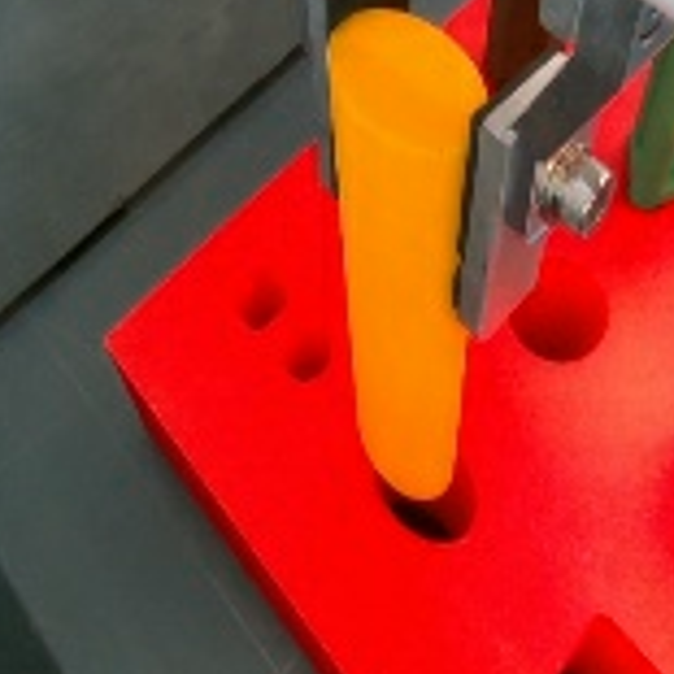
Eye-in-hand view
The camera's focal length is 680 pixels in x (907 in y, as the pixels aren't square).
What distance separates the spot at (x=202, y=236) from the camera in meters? 0.327 metres
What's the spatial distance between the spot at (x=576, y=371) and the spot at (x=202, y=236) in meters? 0.182 metres
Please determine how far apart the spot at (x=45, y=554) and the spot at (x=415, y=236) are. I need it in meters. 0.200 metres
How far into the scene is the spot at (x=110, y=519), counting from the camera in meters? 0.269 metres
